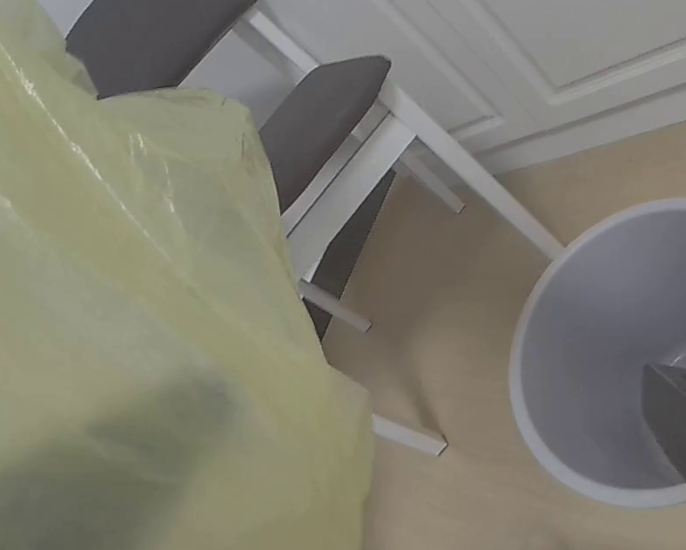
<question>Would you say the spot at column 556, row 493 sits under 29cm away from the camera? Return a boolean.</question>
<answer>false</answer>
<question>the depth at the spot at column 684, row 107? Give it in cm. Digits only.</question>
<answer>53</answer>
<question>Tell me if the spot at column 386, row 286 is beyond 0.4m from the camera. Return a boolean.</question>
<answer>true</answer>
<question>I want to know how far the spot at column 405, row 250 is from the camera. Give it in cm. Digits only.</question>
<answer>104</answer>
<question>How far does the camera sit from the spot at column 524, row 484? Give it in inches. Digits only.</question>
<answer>21</answer>
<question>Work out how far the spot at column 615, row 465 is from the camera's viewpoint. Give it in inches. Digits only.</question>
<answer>14</answer>
